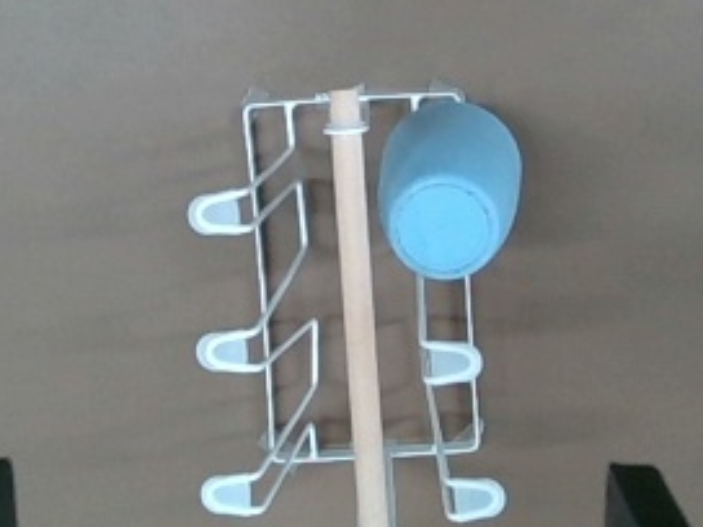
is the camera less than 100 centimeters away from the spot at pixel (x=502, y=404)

Yes

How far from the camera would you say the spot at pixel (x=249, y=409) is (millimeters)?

654 millimeters

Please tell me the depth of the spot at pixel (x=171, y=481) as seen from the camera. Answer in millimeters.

667 millimeters

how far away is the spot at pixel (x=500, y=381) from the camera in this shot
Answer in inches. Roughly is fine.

25 inches

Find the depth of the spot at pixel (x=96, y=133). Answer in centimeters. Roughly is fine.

62 centimeters

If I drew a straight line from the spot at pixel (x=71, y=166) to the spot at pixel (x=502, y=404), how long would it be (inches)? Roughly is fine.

12 inches

